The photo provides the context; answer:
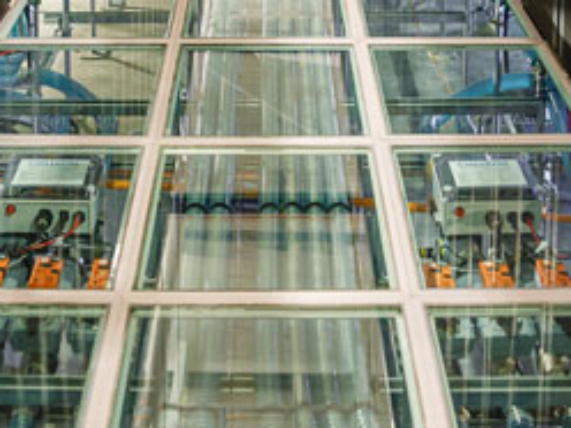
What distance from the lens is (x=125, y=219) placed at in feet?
13.8

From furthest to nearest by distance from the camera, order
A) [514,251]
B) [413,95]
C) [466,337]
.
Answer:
[413,95]
[514,251]
[466,337]

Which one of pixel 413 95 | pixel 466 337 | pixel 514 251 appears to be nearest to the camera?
pixel 466 337

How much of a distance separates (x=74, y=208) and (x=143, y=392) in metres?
1.13

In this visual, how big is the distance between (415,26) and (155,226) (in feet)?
7.51

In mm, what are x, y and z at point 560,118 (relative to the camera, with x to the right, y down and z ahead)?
(1127, -392, 5085)

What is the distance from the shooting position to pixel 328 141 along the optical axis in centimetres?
477

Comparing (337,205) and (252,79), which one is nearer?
(337,205)

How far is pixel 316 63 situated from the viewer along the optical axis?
5571 millimetres

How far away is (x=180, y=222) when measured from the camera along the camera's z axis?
4301mm

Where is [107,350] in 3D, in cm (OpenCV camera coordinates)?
(-50, 38, 351)

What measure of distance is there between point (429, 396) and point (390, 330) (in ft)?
1.12

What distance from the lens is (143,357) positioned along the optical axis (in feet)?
11.6

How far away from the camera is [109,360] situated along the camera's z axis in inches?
137

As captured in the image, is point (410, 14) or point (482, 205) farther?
point (410, 14)

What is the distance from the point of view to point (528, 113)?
524 centimetres

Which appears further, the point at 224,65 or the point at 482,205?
the point at 224,65

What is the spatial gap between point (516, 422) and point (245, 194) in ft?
4.95

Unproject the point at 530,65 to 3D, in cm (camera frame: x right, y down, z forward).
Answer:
(111, -67, 561)

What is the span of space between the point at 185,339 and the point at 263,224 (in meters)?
0.85

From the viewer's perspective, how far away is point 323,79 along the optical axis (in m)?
5.43

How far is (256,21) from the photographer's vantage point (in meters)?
6.00

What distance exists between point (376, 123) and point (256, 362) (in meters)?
1.55
